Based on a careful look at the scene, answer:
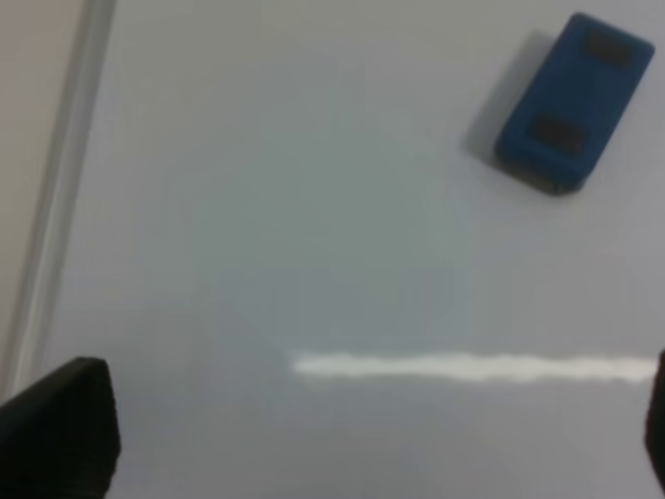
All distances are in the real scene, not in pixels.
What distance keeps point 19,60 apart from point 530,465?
377mm

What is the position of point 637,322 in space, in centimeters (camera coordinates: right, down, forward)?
(16.0, 3.8, 34.6)

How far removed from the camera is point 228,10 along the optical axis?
424 millimetres

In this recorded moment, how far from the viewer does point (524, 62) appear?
0.414 meters

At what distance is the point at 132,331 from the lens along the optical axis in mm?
343

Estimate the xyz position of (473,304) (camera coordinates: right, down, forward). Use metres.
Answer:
(0.076, 0.029, 0.349)

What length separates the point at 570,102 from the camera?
1.214 feet

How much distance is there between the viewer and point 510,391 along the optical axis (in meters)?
0.332

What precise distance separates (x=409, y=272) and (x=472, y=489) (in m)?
0.113

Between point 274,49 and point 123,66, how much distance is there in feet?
0.309

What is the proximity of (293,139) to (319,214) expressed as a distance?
0.052 metres

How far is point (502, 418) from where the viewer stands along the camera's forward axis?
1.072ft

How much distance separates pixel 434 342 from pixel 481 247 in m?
0.061

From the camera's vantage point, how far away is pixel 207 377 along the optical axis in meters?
0.334

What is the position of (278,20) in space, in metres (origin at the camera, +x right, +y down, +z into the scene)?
(-0.035, -0.147, 0.422)

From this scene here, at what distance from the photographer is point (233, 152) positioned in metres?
0.382

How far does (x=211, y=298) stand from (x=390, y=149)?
0.136 meters

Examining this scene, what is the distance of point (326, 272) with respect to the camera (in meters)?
0.355
